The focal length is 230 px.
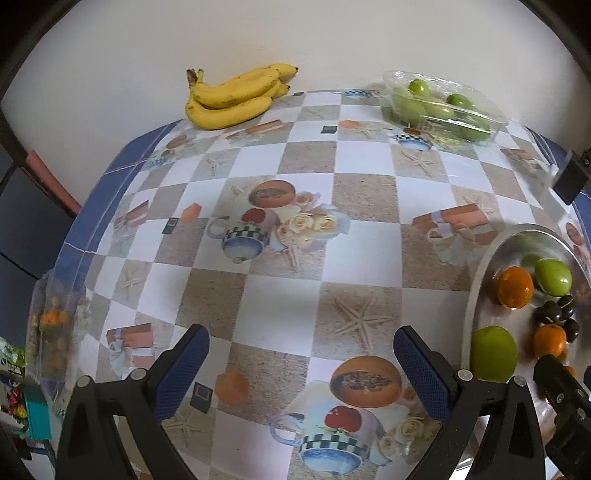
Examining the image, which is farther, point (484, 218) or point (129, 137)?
point (129, 137)

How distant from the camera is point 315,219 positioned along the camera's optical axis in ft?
0.696

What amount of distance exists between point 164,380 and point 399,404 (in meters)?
0.151

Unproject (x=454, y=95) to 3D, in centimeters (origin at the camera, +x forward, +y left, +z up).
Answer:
(23.5, -25.8, 27.6)

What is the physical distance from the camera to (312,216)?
0.703ft

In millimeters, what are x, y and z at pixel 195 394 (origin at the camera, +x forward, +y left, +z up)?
(156, 89, -116)

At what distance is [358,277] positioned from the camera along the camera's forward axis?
0.180m

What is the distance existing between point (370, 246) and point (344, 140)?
15.6 centimetres

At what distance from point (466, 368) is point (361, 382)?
0.250ft

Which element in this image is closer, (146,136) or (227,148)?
(227,148)

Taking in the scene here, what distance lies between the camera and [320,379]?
0.150 metres

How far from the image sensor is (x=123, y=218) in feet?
0.951

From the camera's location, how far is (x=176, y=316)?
7.67 inches

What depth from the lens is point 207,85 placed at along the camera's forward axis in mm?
300

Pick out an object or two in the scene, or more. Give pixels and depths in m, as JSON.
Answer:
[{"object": "bowl", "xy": [475, 280], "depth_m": 0.127}]

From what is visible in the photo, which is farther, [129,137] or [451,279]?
[129,137]

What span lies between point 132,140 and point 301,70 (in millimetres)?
538

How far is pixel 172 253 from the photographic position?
230mm
